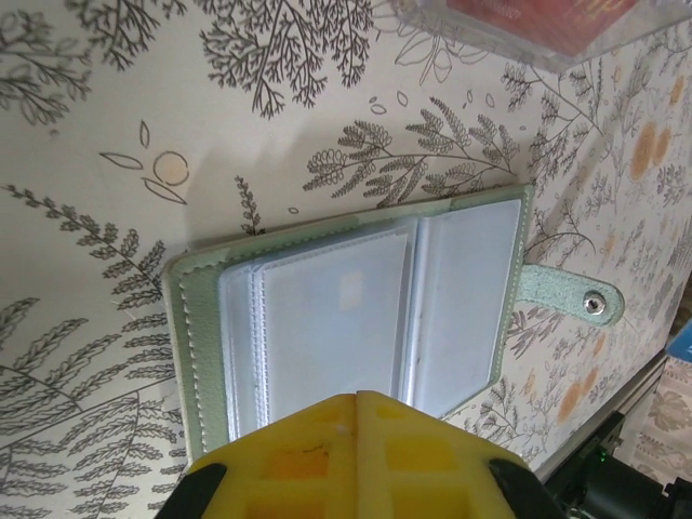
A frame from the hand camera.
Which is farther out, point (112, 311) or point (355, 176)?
Point (355, 176)
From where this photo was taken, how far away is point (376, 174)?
5.1 inches
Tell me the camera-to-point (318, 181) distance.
4.6 inches
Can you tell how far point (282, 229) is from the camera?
4.5 inches
